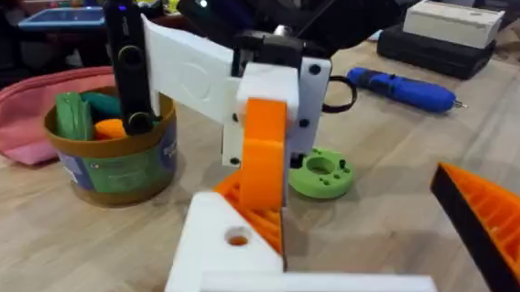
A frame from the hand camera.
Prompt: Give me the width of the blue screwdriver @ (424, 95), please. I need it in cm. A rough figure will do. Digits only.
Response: 4

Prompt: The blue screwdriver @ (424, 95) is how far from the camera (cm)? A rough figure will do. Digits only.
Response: 60

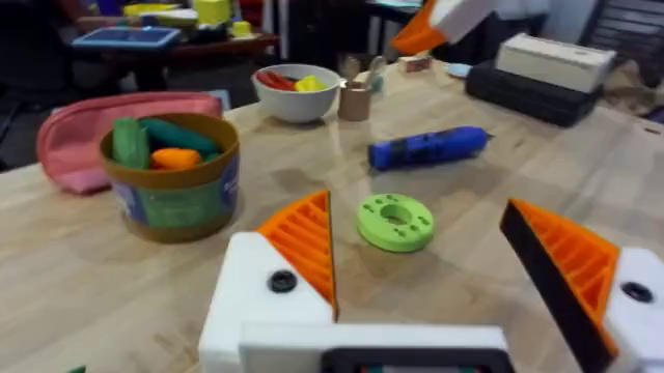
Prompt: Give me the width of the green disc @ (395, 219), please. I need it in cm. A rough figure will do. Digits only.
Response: 9

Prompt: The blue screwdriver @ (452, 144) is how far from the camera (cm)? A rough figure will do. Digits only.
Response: 57

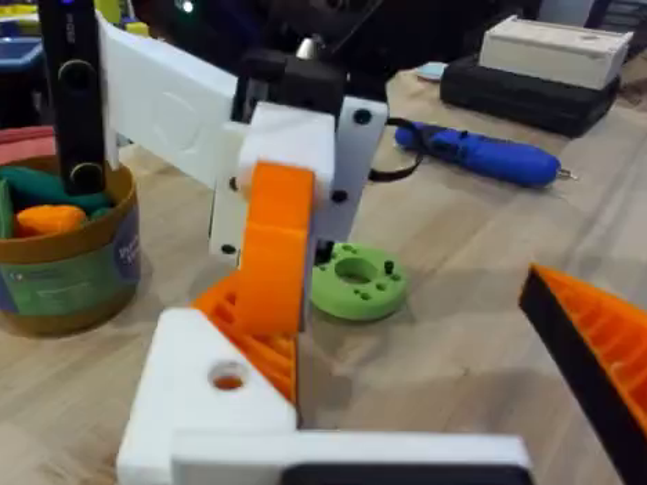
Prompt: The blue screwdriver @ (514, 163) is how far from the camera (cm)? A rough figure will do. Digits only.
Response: 59

